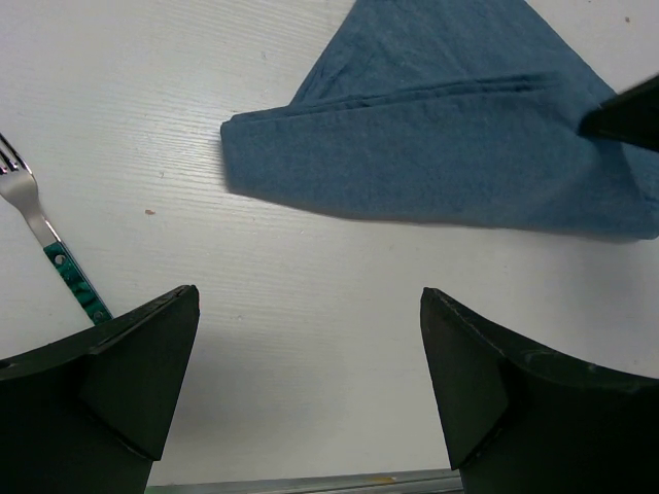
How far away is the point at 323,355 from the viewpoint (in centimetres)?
34.4

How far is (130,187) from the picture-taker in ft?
0.977

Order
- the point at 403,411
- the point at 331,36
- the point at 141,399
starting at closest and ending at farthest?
the point at 141,399 < the point at 331,36 < the point at 403,411

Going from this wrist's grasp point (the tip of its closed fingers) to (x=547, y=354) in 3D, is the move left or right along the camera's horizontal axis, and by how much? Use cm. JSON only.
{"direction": "right", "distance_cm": 5.3}

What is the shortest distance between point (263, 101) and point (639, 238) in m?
0.427

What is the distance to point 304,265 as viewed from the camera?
1.106 ft

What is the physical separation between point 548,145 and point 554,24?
21.5cm

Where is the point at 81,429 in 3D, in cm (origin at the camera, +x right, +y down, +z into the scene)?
(-4.8, 3.6, 8.0)

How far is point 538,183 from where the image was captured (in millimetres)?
304

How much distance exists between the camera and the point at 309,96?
0.332m

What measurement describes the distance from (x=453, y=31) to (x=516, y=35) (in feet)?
0.234

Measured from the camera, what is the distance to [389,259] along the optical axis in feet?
1.179

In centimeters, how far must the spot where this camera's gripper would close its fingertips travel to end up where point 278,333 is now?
19.2

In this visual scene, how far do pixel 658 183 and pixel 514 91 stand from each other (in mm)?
294

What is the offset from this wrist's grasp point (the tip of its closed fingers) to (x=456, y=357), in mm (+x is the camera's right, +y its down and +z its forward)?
(41, 12, -42)

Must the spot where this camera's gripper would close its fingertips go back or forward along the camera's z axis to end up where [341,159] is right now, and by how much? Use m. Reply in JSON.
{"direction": "forward", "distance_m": 0.168}

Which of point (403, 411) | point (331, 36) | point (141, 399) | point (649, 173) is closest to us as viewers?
point (141, 399)

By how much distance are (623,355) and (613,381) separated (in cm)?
48.7

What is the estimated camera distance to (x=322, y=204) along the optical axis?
1.095 feet

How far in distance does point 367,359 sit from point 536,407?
0.972ft

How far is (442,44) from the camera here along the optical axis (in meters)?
0.367

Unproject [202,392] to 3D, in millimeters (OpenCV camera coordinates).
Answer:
(-94, 111, 316)

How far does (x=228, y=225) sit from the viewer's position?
0.319 meters

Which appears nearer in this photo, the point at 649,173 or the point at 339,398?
the point at 339,398

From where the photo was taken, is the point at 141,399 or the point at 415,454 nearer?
the point at 141,399

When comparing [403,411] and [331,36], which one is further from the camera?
[403,411]

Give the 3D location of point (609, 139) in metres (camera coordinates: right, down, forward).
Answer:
(0.194, -0.075, 0.269)
